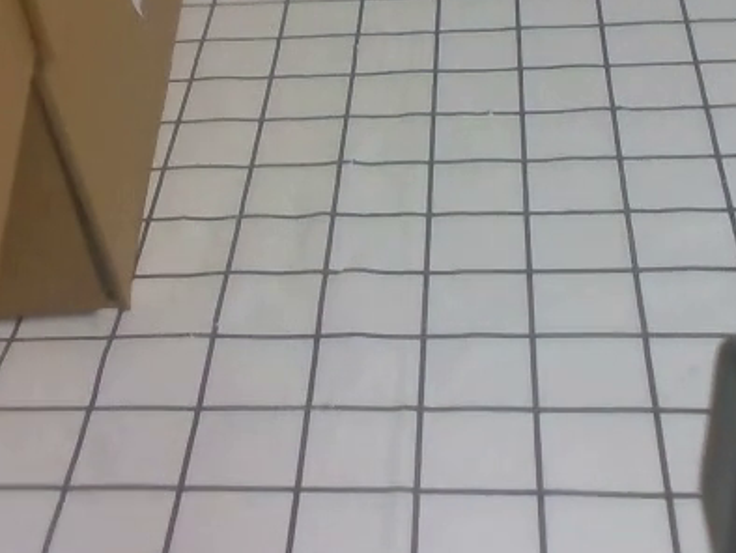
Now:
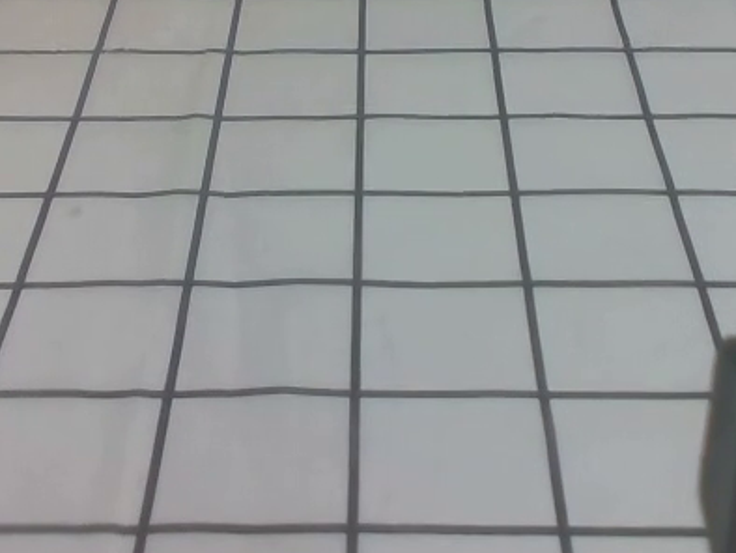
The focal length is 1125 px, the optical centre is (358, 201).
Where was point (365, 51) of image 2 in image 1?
[540, 413]
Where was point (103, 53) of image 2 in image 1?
[312, 412]
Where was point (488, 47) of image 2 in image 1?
[650, 410]
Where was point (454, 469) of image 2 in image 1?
out of view
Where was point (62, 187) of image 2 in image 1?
out of view
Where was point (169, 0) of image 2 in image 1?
[363, 346]
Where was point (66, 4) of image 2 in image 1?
[277, 351]
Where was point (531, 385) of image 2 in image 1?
out of view
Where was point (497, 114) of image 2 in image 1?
[663, 497]
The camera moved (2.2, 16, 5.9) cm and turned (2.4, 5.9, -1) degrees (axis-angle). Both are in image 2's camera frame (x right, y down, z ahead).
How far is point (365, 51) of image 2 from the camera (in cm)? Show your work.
In image 1: (540, 413)
Lens distortion: small
Corrected for the turn = (540, 413) rotated by (-2.4, -5.9, 1) degrees = (420, 462)
Parallax in y = 462 - 51 = 411 px
Pixels from centre = 462 - 201 = 261 px
Depth = (focal length · move down - pixels from centre · move ahead) / parallax = (1125 · 16 - 261 · 5.9) / 411 = (18000 - 1539.9) / 411 = 16460.1 / 411 = 40.0 cm
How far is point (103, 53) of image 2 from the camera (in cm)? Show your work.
In image 1: (312, 412)
Lens distortion: small
Corrected for the turn = (312, 412) rotated by (-2.4, -5.9, 1) degrees = (190, 462)
Parallax in y = 462 - 53 = 409 px
Pixels from centre = 462 - 201 = 261 px
Depth = (focal length · move down - pixels from centre · move ahead) / parallax = (1125 · 16 - 261 · 5.9) / 409 = (18000 - 1539.9) / 409 = 16460.1 / 409 = 40.2 cm
